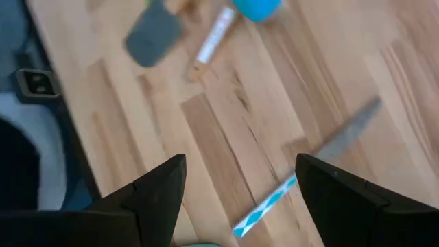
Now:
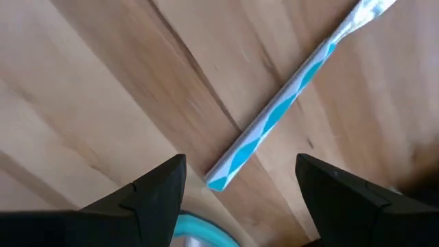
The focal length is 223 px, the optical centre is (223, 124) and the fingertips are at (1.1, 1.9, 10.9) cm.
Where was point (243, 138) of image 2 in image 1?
[256, 207]
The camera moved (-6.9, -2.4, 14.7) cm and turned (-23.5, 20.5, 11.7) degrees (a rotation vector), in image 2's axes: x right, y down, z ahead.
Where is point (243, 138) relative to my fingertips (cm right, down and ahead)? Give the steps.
Match in image 1: (256, 207)
Lens distortion: small
With the camera's turn undone = (256, 207) rotated by (23.5, -20.5, -11.7) degrees = (181, 112)
Shift in x = 181 - 243 = -62 px
Pixels from centre = 181 - 223 = -42 px
Depth = (focal length * move right - pixels from centre * move ahead) / shift = (223 * (-6.9) - (-42) * 14.7) / (-62) = (-1538.7 - (-617.4)) / (-62) = -921.3 / (-62) = 14.9 cm
Right of the camera = (x - centre x) * depth / focal length = (243 - 223) * 14.9 / 223 = 1.3 cm
Down from the camera = (y - centre y) * depth / focal length = (138 - 124) * 14.9 / 223 = 0.9 cm
From the fingertips = (right, down, depth) - fingertips = (1.3, 0.9, 14.9) - (1.1, 1.9, 10.9) = (0.2, -1.0, 4.0) cm
Between the fingers? no
